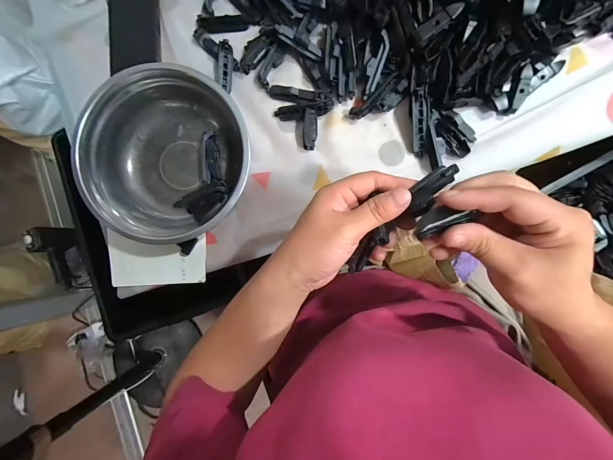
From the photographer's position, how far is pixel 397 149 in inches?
13.56

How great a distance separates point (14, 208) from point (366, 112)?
4.439 feet

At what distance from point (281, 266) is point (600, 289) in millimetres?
464

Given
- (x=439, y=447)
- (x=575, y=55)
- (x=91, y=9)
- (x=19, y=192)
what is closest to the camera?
(x=439, y=447)

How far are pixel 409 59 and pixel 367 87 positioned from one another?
0.174ft

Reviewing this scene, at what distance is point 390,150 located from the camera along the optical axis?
0.345 m

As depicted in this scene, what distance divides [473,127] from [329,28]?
21.4 centimetres

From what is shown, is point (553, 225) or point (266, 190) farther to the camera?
point (266, 190)

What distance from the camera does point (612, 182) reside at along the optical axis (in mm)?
628

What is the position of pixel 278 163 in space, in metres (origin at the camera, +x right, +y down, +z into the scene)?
(-0.036, -0.088, 0.363)

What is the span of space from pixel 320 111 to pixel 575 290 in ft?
0.987

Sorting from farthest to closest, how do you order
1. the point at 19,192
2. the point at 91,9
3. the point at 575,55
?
the point at 19,192, the point at 91,9, the point at 575,55

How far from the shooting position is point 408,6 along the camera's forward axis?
29.5 cm

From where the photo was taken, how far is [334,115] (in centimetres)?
35.7

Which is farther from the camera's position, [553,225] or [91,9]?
[91,9]

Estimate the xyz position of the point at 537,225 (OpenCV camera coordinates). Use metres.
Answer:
(0.139, -0.003, 0.167)

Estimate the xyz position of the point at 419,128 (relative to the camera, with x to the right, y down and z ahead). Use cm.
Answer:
(13.5, -12.2, 33.1)

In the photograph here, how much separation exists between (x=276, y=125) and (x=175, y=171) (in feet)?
0.502

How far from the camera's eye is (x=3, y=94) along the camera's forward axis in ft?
2.482

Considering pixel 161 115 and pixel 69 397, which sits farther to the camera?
pixel 69 397

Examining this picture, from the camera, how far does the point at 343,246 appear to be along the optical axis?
0.202m

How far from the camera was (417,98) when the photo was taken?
323mm

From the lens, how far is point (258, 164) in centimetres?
36.2
